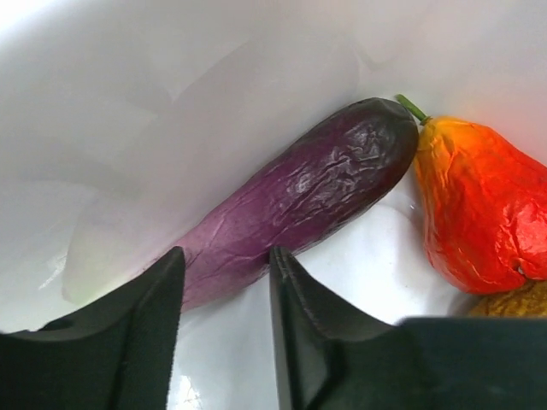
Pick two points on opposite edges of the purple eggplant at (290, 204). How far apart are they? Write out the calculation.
Physical size ≈ 3.8 cm
Endpoints: (263, 168), (318, 241)
Size in pixels = √((318 - 263)² + (241 - 168)²) = 91 px
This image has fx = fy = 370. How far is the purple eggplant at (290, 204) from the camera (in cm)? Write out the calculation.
Depth = focal length · physical size / size in pixels = 370 · 3.8 / 91 = 15.5 cm
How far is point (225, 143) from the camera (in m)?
0.18
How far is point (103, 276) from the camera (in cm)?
17.8
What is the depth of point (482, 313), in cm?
15.5
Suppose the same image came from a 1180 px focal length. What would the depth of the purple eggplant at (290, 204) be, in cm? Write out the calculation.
Depth = focal length · physical size / size in pixels = 1180 · 3.8 / 91 = 49.3 cm
